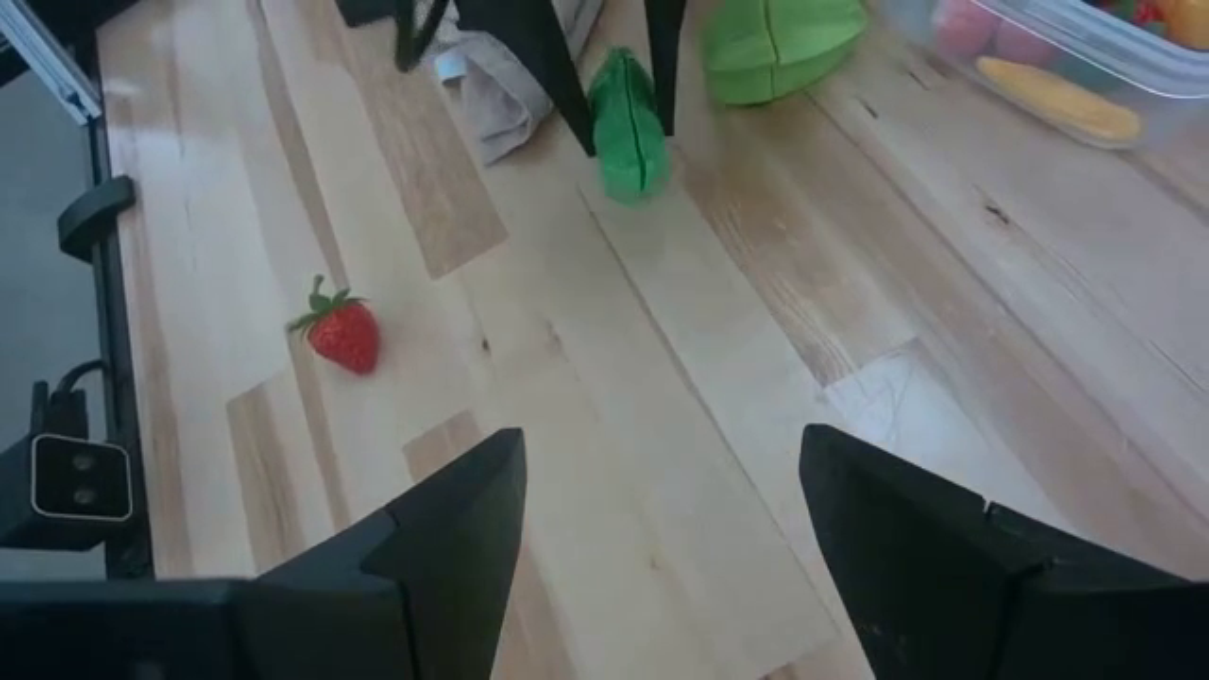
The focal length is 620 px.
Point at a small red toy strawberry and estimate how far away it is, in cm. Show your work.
Position in the image: (337, 327)
Edge pixels: (310, 309), (378, 346)
Size in the image = √((378 − 310)² + (346 − 309)²) = 77 px
Physical size ≈ 3.6 cm
Depth = focal length × physical size / size in the image = 620 × 3.6 / 77 = 29.0 cm
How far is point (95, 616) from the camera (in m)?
0.035
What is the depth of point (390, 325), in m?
0.317
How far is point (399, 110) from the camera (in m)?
0.373
